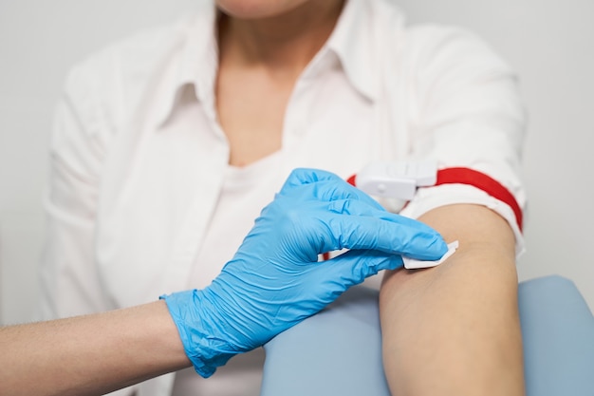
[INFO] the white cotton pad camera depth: 65.3 cm
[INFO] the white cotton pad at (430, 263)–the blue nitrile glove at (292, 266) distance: 8.9 cm
